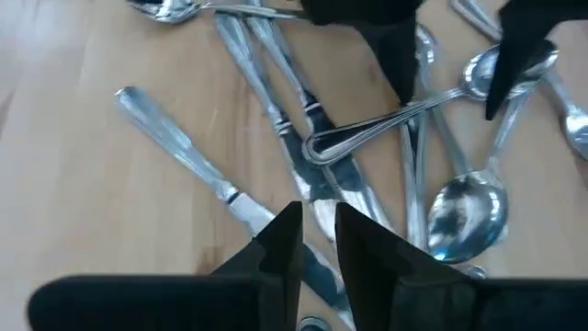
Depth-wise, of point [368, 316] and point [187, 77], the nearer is point [368, 316].
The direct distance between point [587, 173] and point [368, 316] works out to 21.2 centimetres.
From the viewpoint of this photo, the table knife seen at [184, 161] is 19.4 centimetres away.
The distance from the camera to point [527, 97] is 20.9 centimetres.
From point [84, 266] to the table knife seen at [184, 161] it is 8.4 centimetres.
